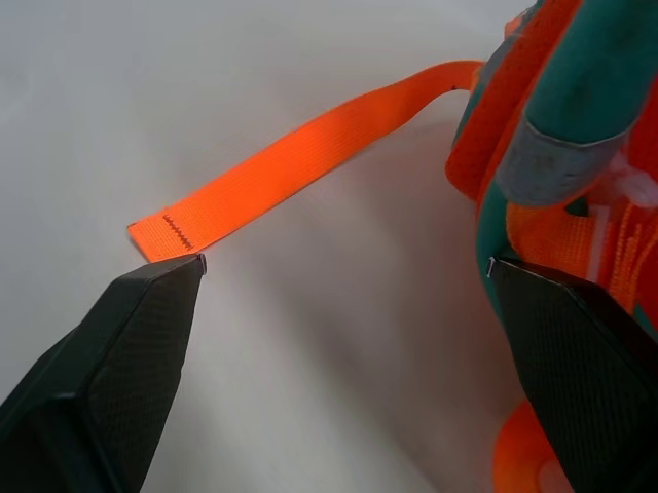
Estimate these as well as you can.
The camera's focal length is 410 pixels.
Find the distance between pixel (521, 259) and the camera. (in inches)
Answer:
roughly 3.8 in
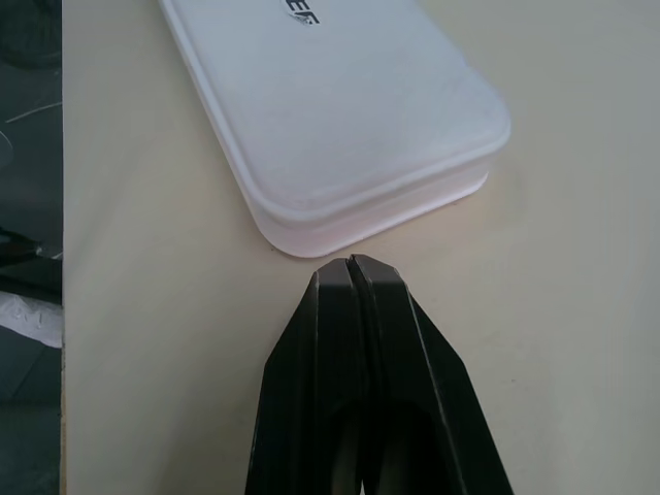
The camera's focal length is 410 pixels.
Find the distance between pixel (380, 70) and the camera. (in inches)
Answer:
roughly 4.6 in
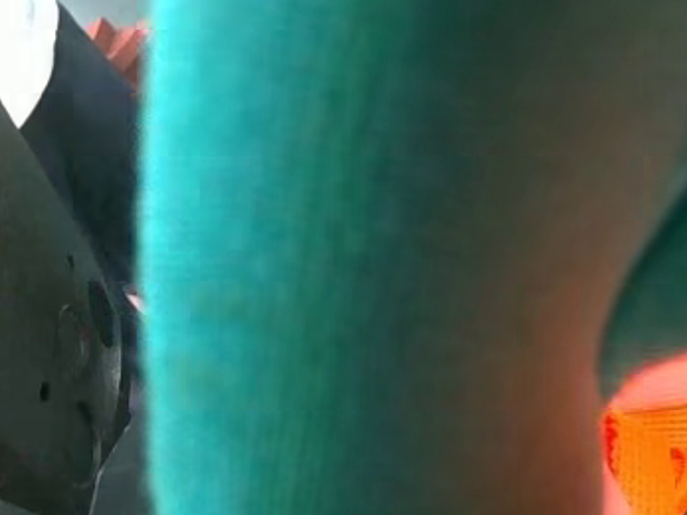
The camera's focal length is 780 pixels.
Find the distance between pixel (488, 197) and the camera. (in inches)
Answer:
roughly 2.0 in
